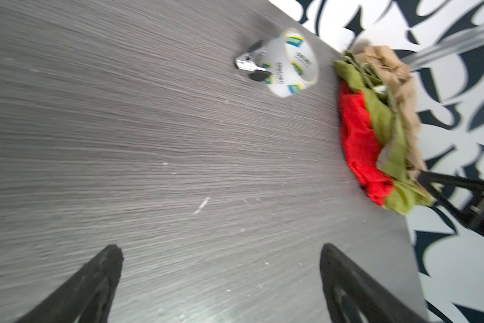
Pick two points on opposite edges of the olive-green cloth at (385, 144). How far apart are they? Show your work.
Physical size ≈ 37.8 cm
Edge pixels: (349, 52), (411, 209)
Size in pixels = √((411 - 349)² + (209 - 52)²) = 169 px
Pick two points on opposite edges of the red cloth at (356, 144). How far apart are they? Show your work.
Physical size ≈ 7.0 cm
Edge pixels: (344, 149), (376, 138)
Size in pixels = √((376 - 344)² + (149 - 138)²) = 34 px
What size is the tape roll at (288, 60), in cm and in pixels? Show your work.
Physical size ≈ 8.6 cm
Edge pixels: (272, 40), (304, 89)
Size in pixels = √((304 - 272)² + (89 - 40)²) = 59 px
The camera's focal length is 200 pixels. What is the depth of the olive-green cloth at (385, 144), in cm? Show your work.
Depth = focal length · physical size / size in pixels = 200 · 37.8 / 169 = 44.7 cm
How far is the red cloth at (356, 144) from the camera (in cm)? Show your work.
Depth = focal length · physical size / size in pixels = 200 · 7.0 / 34 = 41.2 cm
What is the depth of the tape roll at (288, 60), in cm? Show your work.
Depth = focal length · physical size / size in pixels = 200 · 8.6 / 59 = 29.2 cm
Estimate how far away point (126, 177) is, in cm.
17.9
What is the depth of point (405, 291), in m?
0.483
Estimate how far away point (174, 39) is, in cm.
24.2
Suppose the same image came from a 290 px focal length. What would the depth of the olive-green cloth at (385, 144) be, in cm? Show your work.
Depth = focal length · physical size / size in pixels = 290 · 37.8 / 169 = 64.9 cm
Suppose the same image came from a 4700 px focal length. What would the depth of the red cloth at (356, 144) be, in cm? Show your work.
Depth = focal length · physical size / size in pixels = 4700 · 7.0 / 34 = 967.6 cm
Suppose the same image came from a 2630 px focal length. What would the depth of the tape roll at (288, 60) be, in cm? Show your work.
Depth = focal length · physical size / size in pixels = 2630 · 8.6 / 59 = 383.4 cm
